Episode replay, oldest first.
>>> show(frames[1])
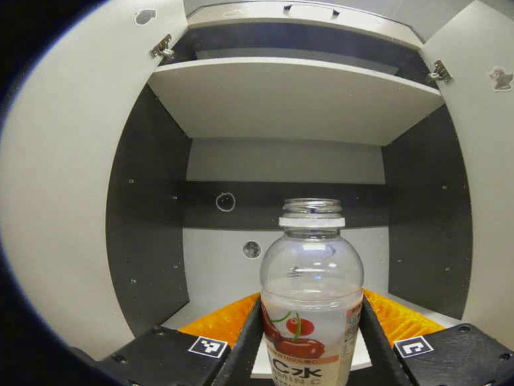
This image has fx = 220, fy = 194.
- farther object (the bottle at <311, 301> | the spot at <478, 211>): spot at <478, 211>
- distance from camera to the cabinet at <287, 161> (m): 0.46
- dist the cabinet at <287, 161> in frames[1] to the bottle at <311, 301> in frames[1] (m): 0.40
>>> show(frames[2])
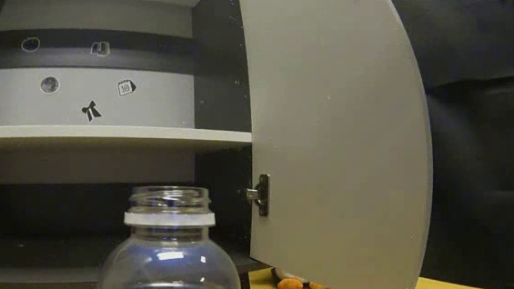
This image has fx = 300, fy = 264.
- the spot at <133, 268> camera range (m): 0.09
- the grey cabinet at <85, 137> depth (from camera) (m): 0.30
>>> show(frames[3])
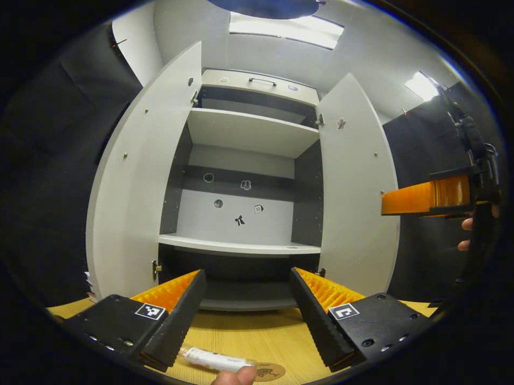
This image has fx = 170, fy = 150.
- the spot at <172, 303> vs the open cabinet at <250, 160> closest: spot at <172, 303>
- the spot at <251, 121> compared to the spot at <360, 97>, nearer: spot at <360, 97>
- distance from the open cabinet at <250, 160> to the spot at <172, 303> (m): 0.71
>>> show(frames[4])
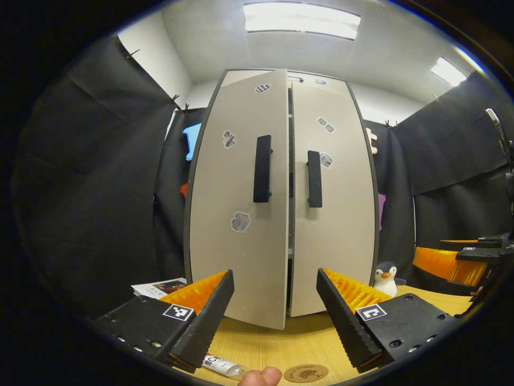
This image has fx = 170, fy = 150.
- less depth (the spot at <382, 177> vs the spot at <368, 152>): spot at <368, 152>
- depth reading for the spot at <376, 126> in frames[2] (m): 0.26
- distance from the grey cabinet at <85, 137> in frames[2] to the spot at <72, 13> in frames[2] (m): 0.45
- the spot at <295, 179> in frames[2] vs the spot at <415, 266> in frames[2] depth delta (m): 0.14
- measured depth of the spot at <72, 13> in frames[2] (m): 0.52
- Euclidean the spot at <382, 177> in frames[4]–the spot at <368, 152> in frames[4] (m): 0.70
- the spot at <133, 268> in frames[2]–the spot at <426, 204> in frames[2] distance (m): 0.23
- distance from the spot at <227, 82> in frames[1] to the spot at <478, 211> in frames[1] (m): 0.41
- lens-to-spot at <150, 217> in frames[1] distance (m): 0.32
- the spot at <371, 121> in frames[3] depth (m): 0.31
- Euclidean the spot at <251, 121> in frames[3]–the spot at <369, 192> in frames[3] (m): 0.43
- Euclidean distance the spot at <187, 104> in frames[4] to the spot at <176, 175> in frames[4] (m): 0.76
